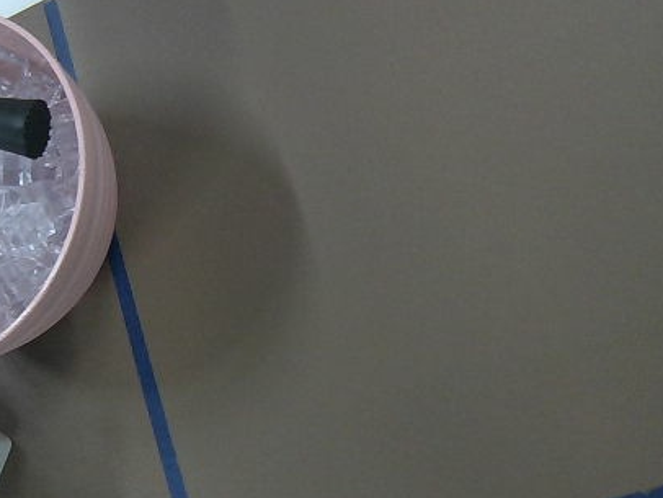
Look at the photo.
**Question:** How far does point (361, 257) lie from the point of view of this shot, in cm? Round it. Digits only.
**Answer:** 42

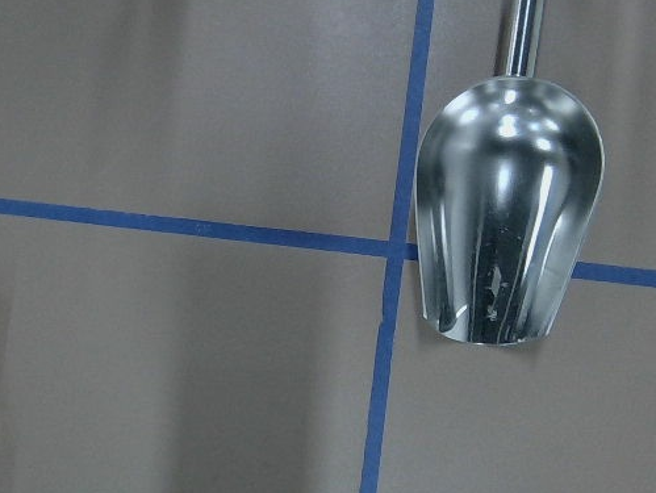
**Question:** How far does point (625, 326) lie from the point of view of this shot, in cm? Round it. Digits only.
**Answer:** 36

